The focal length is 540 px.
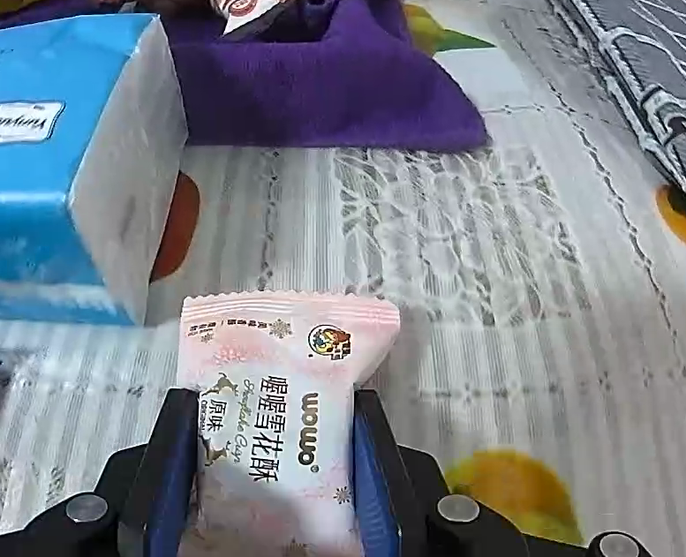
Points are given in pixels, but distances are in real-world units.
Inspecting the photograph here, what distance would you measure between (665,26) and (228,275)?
27.5 cm

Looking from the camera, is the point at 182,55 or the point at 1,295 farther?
the point at 182,55

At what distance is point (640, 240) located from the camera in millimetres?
168

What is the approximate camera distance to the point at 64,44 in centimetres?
12.9

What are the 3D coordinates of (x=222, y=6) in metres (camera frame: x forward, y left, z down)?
(0.210, 0.049, -0.117)

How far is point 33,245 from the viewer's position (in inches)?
4.25

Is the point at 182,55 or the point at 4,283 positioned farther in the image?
the point at 182,55

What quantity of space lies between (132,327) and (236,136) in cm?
8.3

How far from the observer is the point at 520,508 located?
4.61 inches

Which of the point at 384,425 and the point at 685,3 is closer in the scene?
the point at 384,425

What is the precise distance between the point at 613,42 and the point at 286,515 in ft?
0.73

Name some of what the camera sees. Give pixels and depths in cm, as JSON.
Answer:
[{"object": "pink snack packet", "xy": [289, 365], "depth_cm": 11.4}, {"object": "purple cloth", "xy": [306, 83], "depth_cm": 17.6}]

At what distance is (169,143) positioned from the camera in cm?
16.8

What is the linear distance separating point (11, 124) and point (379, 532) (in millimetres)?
118

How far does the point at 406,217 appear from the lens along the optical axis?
17.3 centimetres

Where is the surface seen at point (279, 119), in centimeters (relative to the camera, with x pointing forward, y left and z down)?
(18.5, 2.2, -5.6)

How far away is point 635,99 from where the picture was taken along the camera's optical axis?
0.645 ft

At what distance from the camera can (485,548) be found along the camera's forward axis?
2.82 inches
